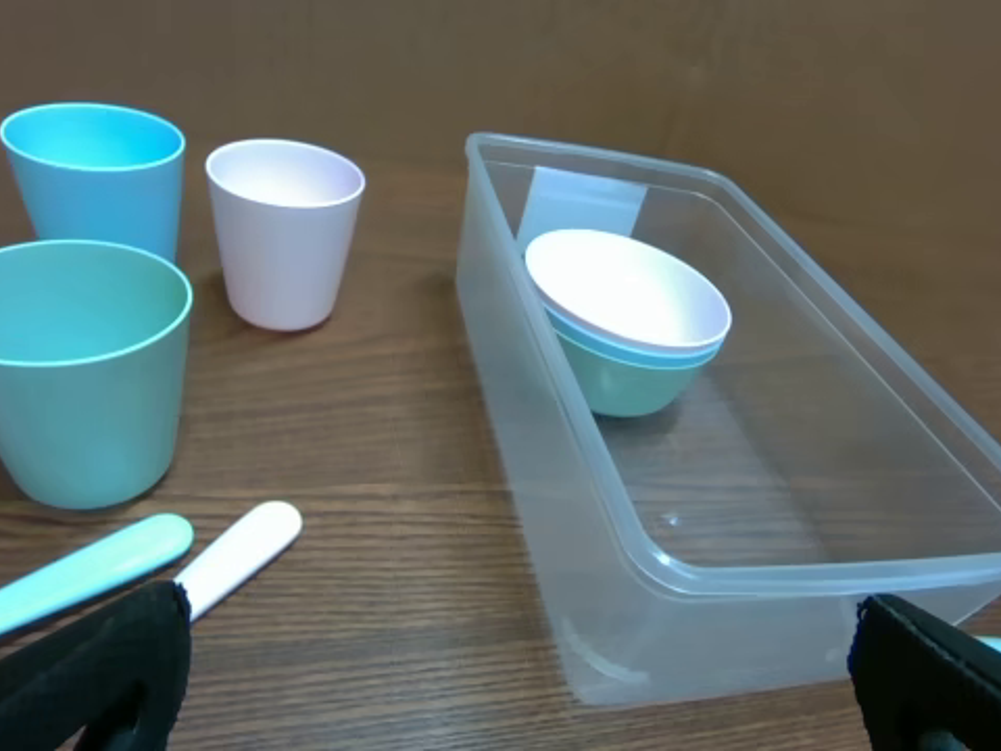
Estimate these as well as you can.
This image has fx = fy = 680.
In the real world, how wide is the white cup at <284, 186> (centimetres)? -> 6.4
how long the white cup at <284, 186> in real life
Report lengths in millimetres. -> 102
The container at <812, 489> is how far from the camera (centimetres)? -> 36.2
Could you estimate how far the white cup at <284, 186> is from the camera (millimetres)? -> 371
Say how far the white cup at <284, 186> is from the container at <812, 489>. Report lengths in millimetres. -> 330
